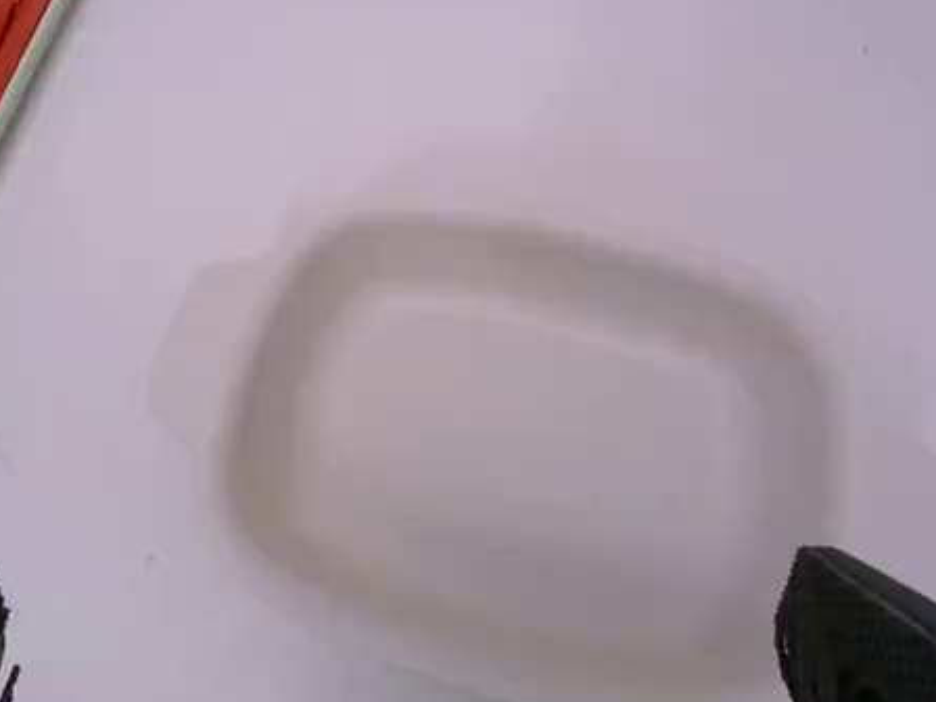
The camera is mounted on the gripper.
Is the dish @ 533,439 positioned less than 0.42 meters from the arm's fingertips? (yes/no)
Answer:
Yes
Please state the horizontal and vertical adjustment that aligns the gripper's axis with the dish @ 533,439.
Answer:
Right: 0.049 meters; down: 0.095 meters
